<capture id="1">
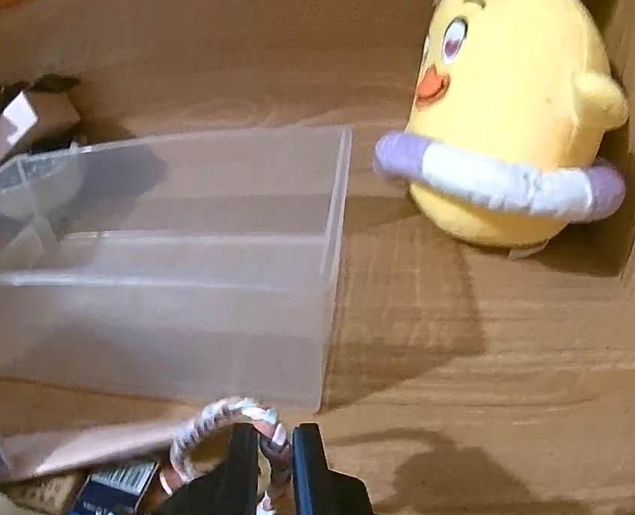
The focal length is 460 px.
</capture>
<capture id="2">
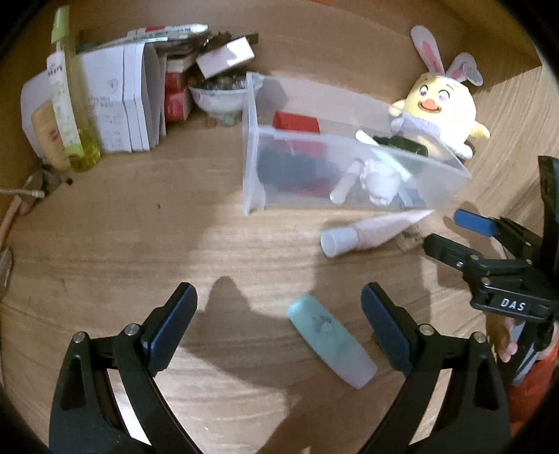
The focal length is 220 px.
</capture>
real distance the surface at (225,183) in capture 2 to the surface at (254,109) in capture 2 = 8.2 centimeters
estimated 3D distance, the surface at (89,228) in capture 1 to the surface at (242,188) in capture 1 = 13.4 centimeters
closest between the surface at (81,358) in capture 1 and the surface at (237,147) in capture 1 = the surface at (81,358) in capture 1
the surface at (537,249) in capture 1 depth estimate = 27.9 centimeters
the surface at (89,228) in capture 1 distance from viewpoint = 33.8 centimeters
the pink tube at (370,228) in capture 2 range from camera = 17.5 centimeters
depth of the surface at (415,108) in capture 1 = 28.4 centimeters
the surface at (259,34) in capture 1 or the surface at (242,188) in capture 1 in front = the surface at (242,188) in capture 1
